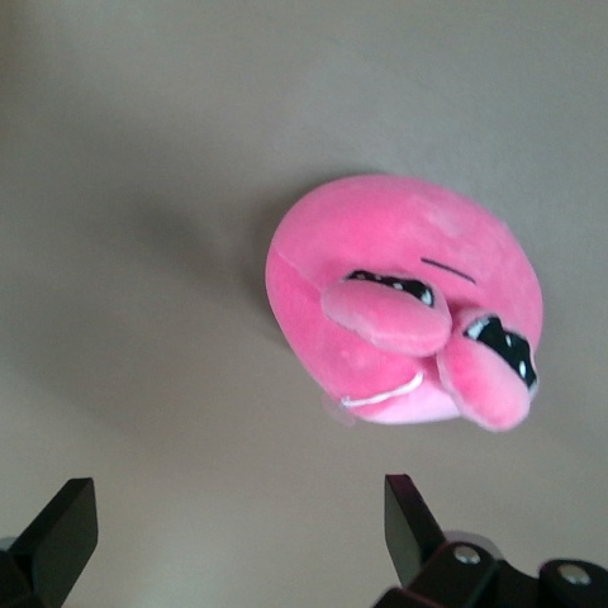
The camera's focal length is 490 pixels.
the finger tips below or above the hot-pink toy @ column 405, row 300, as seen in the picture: below
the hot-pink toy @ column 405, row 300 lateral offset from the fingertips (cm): 7 right
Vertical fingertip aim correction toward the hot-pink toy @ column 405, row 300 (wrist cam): up
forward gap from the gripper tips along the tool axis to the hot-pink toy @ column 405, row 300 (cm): 6
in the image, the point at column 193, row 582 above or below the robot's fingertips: below
